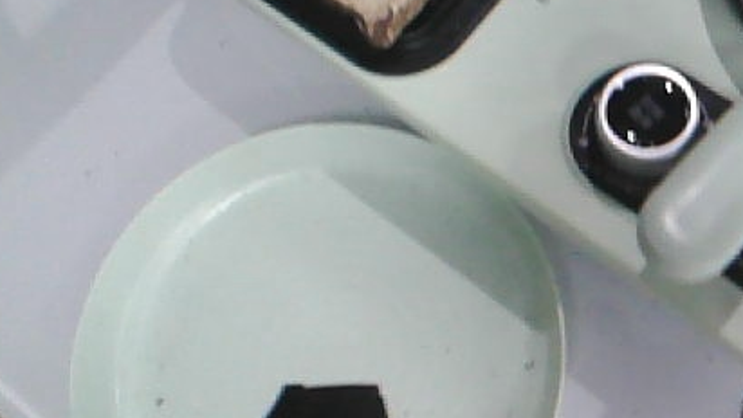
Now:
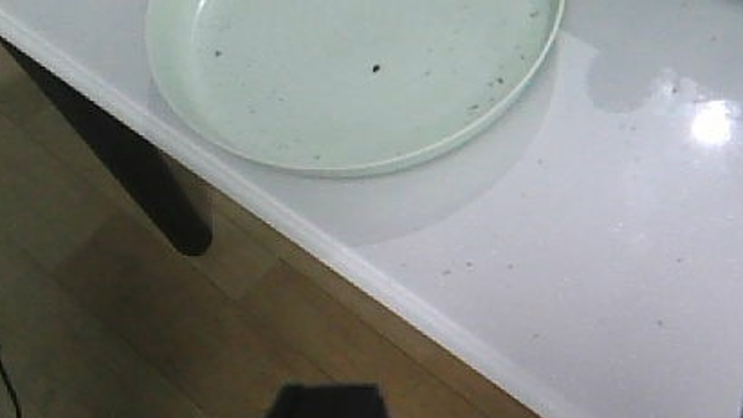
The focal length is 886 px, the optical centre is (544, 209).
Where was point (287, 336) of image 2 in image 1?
hidden
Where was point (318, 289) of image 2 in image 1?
hidden
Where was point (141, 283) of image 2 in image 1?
hidden
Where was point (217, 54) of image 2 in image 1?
[158, 403]
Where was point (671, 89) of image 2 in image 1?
out of view
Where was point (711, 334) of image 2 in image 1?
out of view
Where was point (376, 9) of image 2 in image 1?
[343, 348]
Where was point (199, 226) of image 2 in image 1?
hidden
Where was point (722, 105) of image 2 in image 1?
out of view
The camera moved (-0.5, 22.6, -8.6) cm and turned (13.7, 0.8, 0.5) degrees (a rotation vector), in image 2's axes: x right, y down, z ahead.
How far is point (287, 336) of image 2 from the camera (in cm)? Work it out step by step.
Match in image 1: hidden, so can't triangulate
Estimated depth ≈ 120.1 cm
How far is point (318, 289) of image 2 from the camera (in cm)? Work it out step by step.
Match in image 1: hidden, so can't triangulate
Estimated depth ≈ 123.1 cm
